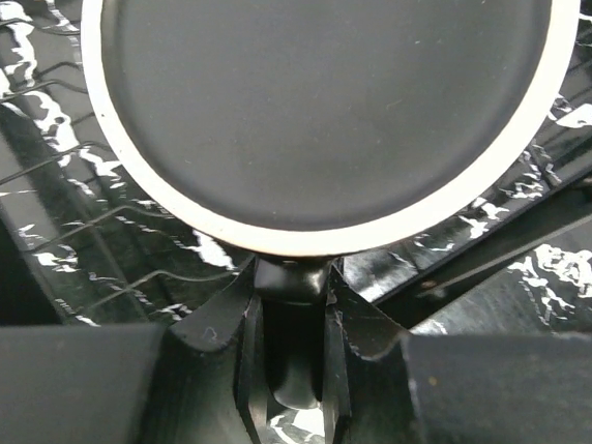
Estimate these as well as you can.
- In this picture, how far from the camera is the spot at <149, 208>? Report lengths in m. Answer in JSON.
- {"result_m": 0.220}
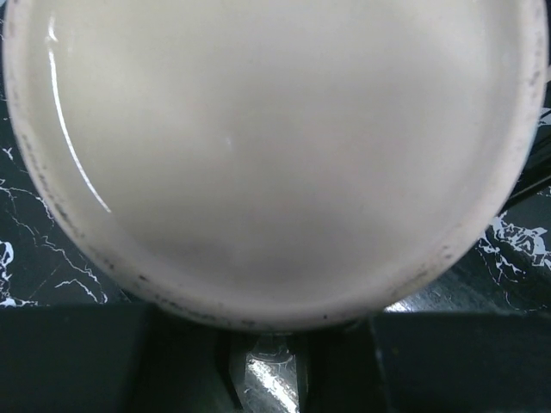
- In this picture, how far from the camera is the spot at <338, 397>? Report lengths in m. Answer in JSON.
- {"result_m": 0.056}
